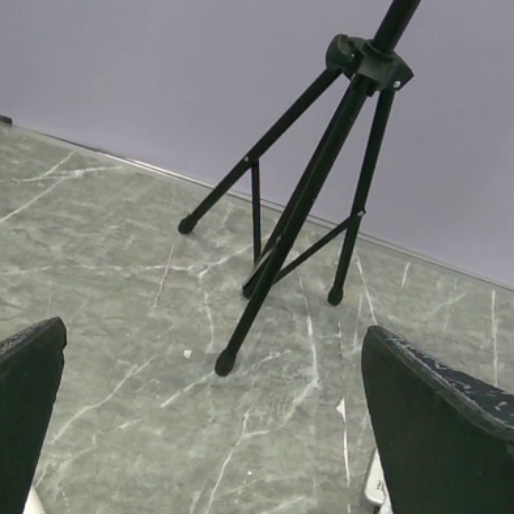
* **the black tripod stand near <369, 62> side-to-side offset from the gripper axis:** 0.107m to the right
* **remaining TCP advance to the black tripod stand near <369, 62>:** 0.294m
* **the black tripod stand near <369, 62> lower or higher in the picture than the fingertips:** higher
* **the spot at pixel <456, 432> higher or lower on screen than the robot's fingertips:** lower
